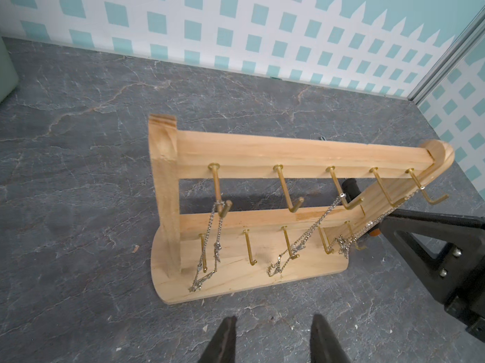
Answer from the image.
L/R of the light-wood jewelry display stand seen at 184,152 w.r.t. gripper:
left
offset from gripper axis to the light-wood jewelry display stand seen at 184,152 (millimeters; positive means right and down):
(-44, -56)
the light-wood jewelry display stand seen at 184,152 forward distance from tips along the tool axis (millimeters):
53
